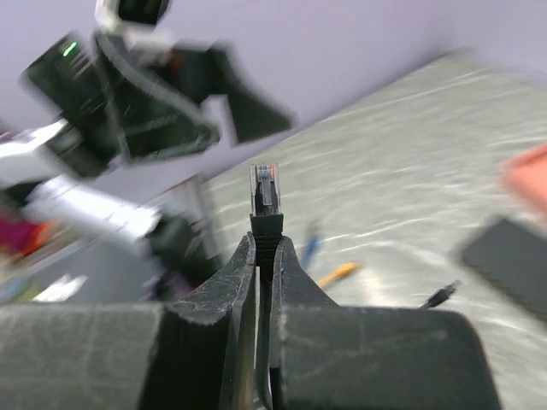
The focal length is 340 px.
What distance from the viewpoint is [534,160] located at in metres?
0.545

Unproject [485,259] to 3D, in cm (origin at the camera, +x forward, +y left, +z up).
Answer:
(47.3, -29.1, -8.0)

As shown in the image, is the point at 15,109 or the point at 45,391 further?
the point at 15,109

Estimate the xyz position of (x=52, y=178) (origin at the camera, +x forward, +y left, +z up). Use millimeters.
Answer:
(428, 292, 32)

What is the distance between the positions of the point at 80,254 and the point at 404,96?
863mm

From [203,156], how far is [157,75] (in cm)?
54.4

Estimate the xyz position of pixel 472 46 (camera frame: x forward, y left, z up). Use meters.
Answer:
(0.791, -0.457, 0.373)

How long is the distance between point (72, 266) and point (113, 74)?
70.4cm

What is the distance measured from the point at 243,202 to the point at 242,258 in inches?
24.83

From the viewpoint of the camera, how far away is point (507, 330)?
16.54 inches

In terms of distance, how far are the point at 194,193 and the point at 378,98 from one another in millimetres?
503

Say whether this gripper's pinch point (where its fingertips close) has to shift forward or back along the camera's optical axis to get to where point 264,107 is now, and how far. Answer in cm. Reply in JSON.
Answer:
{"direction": "forward", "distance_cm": 16.0}

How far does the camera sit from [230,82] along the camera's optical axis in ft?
1.066

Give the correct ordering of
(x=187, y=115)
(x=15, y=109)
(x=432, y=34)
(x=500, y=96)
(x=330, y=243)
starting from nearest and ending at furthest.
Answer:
(x=187, y=115), (x=330, y=243), (x=15, y=109), (x=500, y=96), (x=432, y=34)

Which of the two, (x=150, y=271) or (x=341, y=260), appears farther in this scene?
(x=150, y=271)

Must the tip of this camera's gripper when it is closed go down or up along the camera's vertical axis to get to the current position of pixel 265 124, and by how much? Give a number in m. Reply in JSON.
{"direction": "up", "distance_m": 0.092}

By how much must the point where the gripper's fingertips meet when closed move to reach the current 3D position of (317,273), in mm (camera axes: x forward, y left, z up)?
(413, -68, -99)

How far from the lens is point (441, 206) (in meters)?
0.566

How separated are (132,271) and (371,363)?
767 mm

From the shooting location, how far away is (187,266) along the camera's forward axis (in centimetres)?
58.7

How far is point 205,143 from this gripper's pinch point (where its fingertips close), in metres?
0.112

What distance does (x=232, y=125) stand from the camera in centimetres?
33.7

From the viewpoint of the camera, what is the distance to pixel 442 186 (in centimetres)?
59.2

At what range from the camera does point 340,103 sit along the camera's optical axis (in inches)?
34.57

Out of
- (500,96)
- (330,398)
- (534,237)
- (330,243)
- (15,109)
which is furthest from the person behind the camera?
(500,96)

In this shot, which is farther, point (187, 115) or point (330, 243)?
point (330, 243)

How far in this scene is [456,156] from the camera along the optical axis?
624 mm
